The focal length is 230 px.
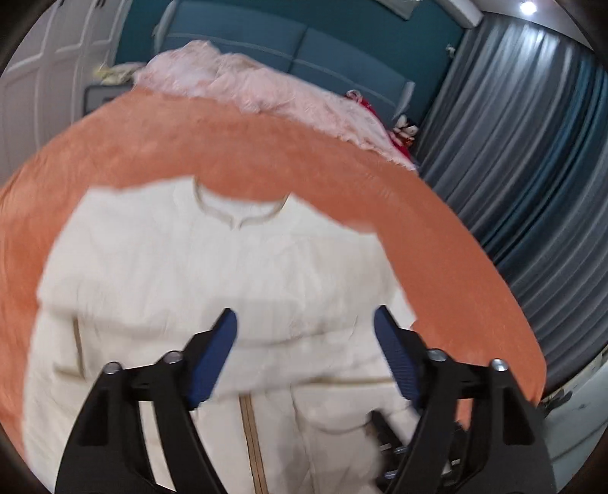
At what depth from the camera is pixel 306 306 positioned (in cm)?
30.0

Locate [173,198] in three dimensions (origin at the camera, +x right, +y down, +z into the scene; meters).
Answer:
(-0.210, -0.081, 0.333)

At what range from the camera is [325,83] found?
131.1cm

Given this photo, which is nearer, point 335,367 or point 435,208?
point 335,367

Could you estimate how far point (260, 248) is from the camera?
1.137 feet

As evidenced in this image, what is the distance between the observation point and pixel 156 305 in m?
0.220

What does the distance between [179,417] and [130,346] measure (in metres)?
0.200

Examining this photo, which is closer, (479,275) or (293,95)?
(479,275)

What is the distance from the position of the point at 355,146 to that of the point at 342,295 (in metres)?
1.060

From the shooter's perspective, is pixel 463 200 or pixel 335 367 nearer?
pixel 335 367

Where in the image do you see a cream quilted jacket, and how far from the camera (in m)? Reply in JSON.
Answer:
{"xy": [213, 274], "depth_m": 0.282}

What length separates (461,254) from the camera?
73.0 cm

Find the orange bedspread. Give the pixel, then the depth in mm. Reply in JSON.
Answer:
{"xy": [228, 144], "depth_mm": 597}

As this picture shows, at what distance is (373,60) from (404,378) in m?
1.945

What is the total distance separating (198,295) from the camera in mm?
254

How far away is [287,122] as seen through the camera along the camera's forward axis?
1003 mm

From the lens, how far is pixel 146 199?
30.9 cm

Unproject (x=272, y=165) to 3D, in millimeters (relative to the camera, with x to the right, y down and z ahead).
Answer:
(-82, -219, 594)

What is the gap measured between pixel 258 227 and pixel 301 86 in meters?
1.091
